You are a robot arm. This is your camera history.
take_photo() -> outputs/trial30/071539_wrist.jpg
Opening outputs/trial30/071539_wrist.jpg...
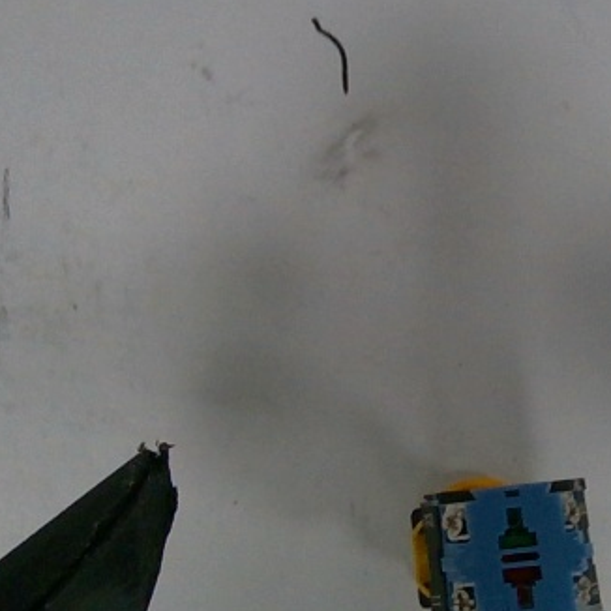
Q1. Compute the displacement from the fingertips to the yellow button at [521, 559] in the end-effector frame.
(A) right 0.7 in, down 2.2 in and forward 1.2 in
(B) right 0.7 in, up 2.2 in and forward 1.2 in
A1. A

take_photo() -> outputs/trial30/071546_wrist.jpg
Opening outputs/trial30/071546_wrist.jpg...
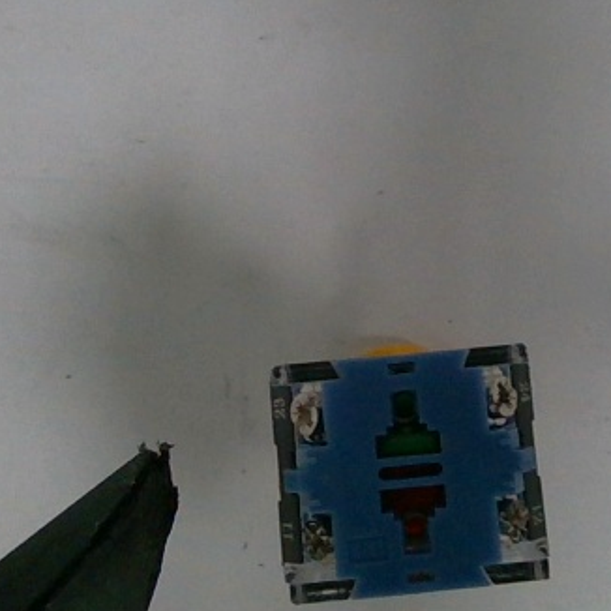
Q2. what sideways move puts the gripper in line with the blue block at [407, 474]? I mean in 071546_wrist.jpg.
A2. left 0.3 in

